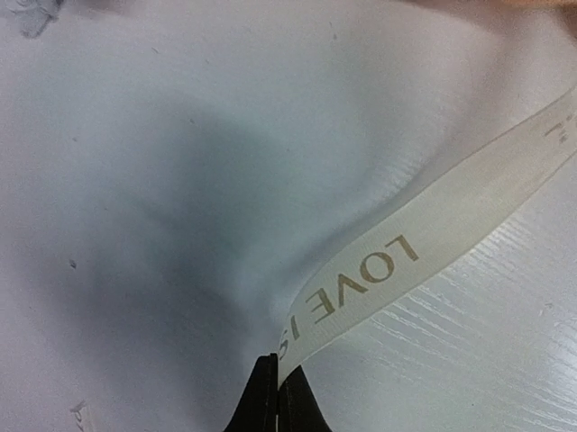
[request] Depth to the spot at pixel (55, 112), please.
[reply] The picture puts the spot at pixel (55, 112) at a depth of 12.6 centimeters.
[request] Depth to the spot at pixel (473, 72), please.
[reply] The picture puts the spot at pixel (473, 72) at a depth of 8.9 centimeters.
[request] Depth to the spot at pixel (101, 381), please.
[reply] The picture puts the spot at pixel (101, 381) at a depth of 13.0 centimeters.
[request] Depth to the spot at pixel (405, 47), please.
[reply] The picture puts the spot at pixel (405, 47) at a depth of 9.4 centimeters.
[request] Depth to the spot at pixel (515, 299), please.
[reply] The picture puts the spot at pixel (515, 299) at a depth of 9.0 centimeters.
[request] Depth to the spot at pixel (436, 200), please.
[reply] The picture puts the spot at pixel (436, 200) at a depth of 9.4 centimeters.
